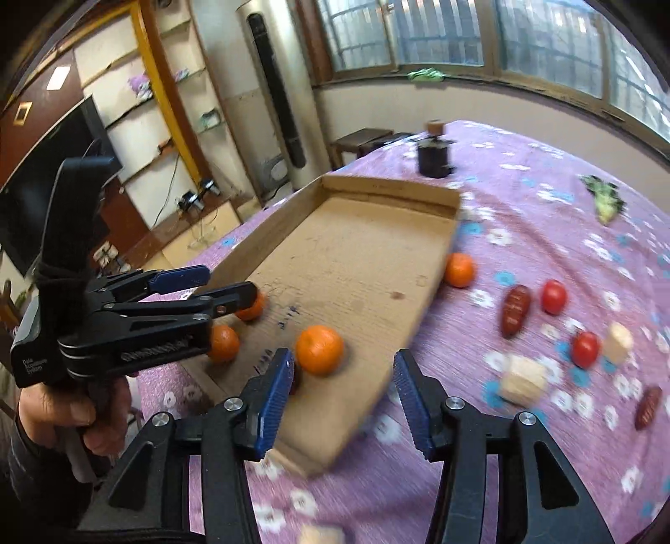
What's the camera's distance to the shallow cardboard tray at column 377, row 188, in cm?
32 centimetres
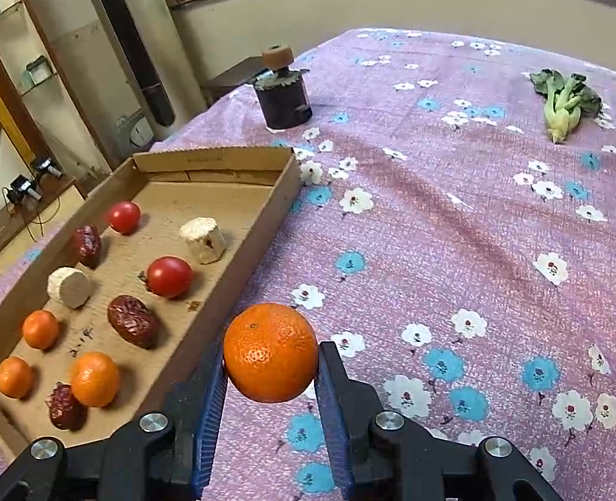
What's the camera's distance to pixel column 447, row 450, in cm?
7 centimetres
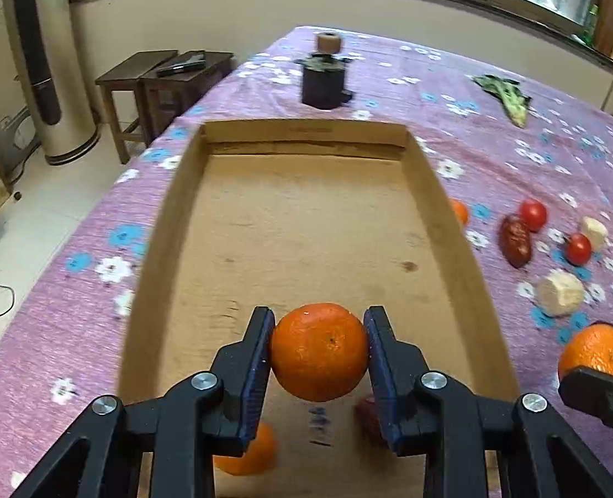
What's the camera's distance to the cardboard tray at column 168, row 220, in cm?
23 centimetres
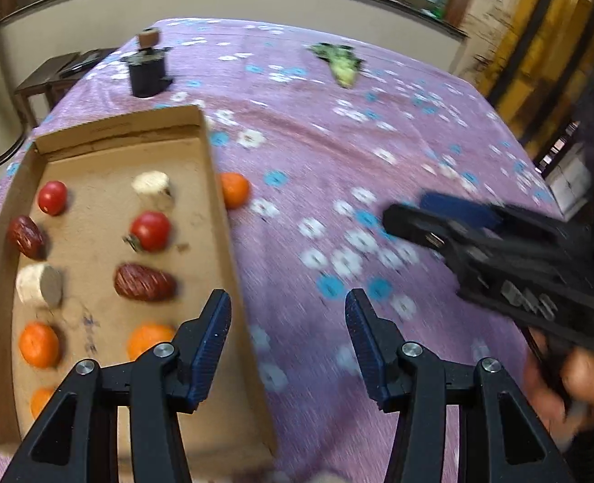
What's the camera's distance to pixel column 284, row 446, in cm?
15 centimetres
